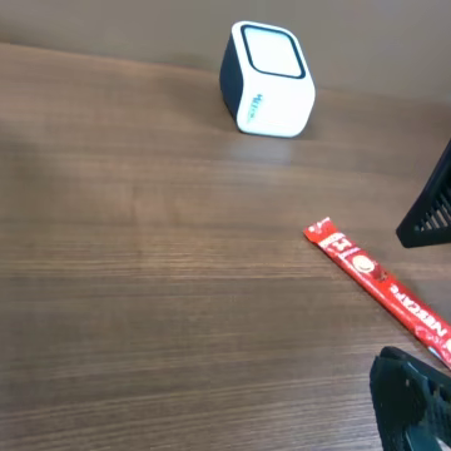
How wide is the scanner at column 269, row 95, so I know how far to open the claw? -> ~0.110 m
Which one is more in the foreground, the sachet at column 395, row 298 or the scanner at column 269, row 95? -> the sachet
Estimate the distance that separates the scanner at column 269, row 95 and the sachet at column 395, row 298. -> ~0.246 m
